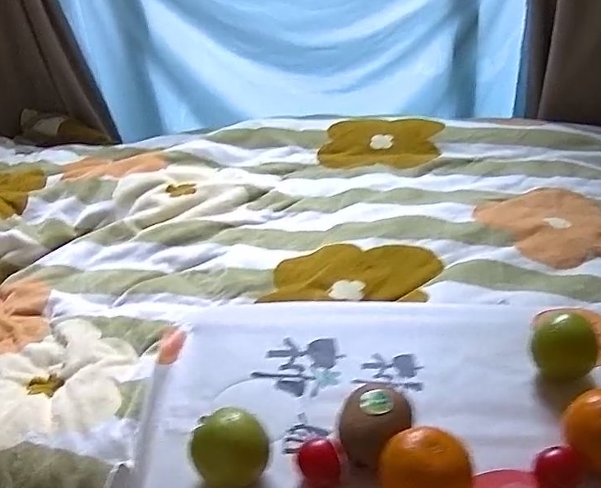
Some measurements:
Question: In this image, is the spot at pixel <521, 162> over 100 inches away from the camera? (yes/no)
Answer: no

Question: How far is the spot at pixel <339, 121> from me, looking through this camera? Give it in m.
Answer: 1.465 metres

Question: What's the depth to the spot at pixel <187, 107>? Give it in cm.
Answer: 179.3 centimetres

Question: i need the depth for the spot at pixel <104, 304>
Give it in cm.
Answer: 95.7 centimetres

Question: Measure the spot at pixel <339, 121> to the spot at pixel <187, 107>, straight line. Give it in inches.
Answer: 21.7 inches

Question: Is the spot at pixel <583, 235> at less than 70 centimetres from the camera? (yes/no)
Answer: no

